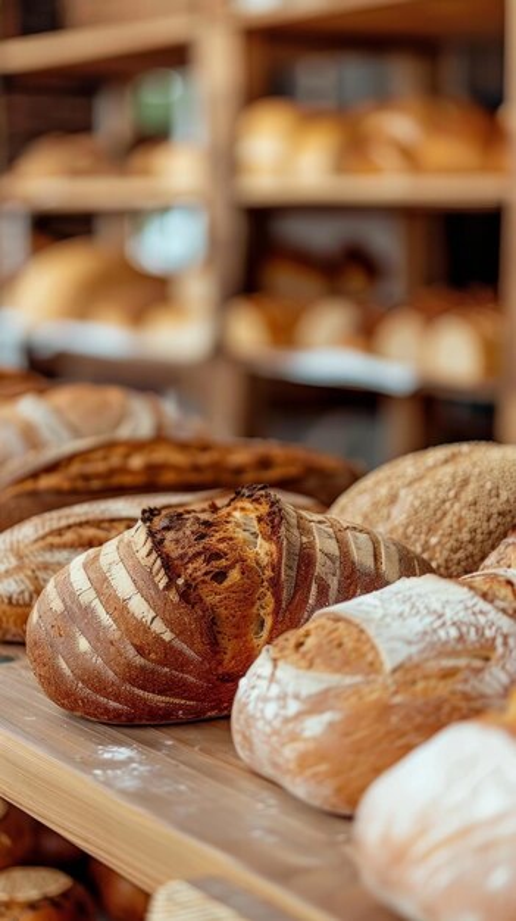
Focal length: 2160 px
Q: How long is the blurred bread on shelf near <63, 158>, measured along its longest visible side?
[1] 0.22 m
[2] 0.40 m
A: [1]
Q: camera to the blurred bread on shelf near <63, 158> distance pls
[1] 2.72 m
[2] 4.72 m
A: [2]
